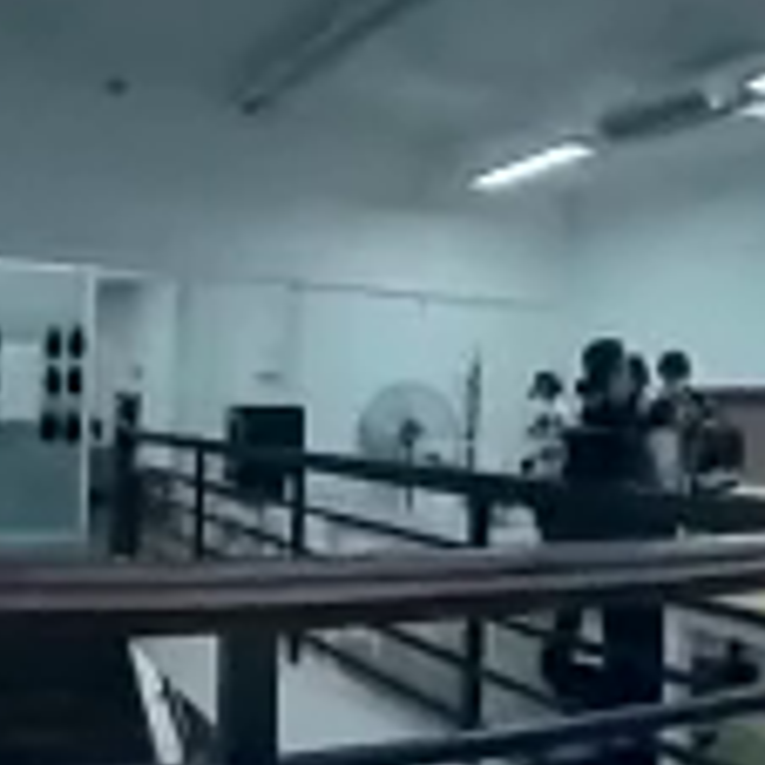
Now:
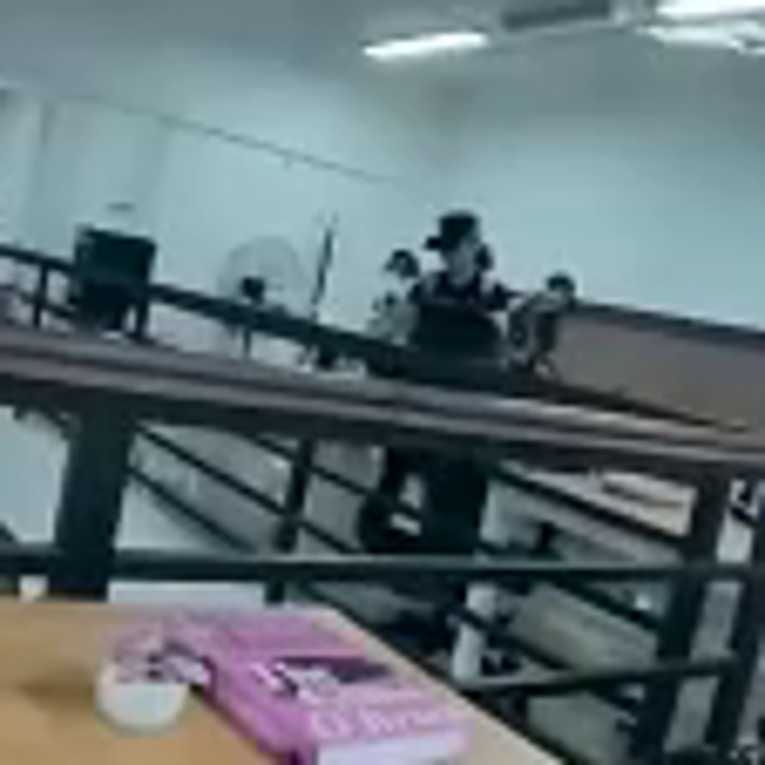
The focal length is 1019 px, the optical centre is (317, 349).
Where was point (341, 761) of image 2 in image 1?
out of view
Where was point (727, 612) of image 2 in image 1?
out of view
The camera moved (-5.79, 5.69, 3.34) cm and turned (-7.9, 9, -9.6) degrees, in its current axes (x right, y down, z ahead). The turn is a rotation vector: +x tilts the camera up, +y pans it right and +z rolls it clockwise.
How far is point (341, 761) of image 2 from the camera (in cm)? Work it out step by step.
Same point in image 1: out of view, so can't triangulate
Estimated depth ≈ 68.3 cm
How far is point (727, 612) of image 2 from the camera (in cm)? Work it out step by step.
Same point in image 1: out of view, so can't triangulate
Estimated depth ≈ 180.4 cm
